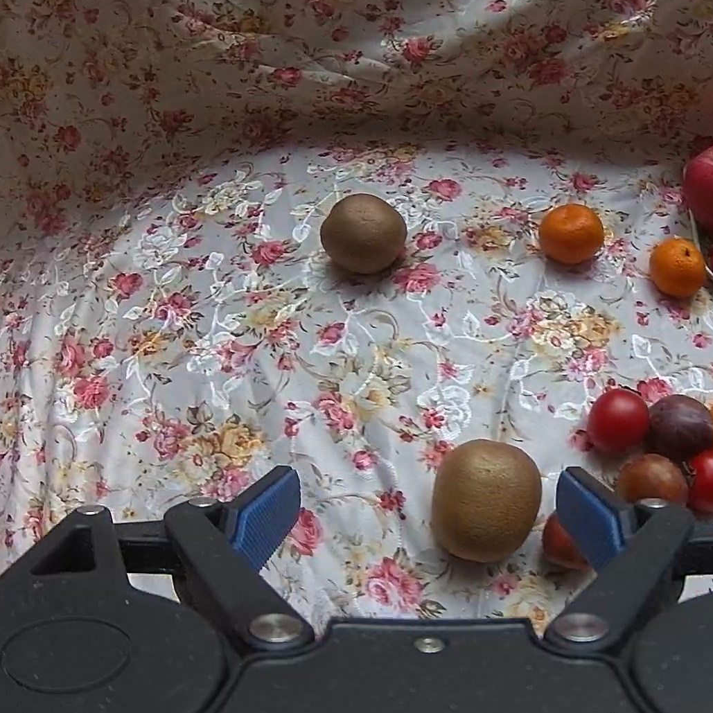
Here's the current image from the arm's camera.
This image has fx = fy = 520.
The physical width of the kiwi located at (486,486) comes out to 4.9 cm.
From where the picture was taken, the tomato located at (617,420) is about 25.5 cm away.
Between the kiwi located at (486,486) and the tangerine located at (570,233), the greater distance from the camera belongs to the tangerine.
